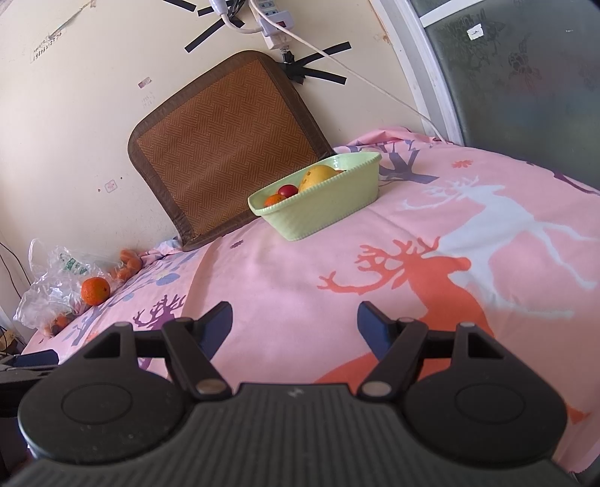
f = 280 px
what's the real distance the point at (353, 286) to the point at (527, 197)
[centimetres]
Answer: Around 19.4 cm.
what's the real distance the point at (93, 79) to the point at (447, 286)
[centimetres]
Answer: Around 79.7 cm.
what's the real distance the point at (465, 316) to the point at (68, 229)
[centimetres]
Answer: Around 87.3 cm.
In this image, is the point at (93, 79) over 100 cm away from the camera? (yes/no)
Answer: No.
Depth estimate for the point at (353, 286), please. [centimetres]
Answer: 21.7 cm from the camera.
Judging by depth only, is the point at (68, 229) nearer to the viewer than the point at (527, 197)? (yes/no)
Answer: No.
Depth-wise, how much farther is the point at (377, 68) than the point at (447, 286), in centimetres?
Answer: 37.8 cm.
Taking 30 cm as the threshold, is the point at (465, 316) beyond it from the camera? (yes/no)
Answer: No.
